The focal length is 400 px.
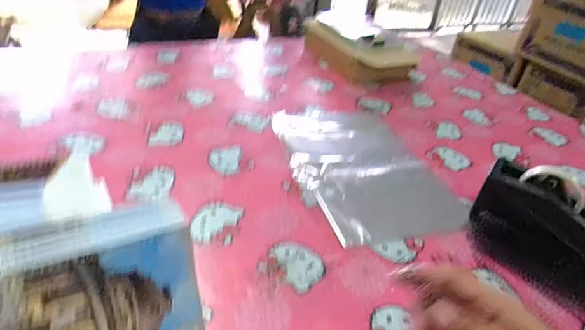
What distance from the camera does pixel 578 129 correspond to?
1.002 m

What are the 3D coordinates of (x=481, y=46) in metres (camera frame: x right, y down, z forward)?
(1.018, -0.641, 2.160)

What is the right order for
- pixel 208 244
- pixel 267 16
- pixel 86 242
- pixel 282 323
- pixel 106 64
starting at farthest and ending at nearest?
1. pixel 267 16
2. pixel 106 64
3. pixel 208 244
4. pixel 282 323
5. pixel 86 242

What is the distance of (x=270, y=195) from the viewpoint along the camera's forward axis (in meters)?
0.649

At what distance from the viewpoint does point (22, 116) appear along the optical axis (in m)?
0.767

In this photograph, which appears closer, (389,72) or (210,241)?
(210,241)

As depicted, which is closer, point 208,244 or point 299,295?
point 299,295

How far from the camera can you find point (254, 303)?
48.3cm

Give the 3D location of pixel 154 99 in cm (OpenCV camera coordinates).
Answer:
(-30.0, -14.2, 87.1)

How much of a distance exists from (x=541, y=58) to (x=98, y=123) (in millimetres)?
2006

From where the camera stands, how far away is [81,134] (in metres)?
0.715

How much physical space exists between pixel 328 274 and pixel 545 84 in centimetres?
189.8

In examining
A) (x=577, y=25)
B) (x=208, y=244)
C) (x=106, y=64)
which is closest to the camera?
(x=208, y=244)

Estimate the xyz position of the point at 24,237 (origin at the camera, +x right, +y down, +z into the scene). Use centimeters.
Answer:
(-23.4, 6.3, 34.9)

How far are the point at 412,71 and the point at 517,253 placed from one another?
684 millimetres

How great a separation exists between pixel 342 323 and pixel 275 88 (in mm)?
663

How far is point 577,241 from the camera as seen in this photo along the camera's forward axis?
21.56 inches

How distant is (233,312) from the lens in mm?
469

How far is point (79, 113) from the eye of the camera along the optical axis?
2.611 feet

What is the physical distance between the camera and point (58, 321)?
0.354 meters

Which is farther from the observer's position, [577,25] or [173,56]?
[577,25]

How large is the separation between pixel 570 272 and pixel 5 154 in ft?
2.899

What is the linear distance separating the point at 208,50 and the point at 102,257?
91.8 centimetres
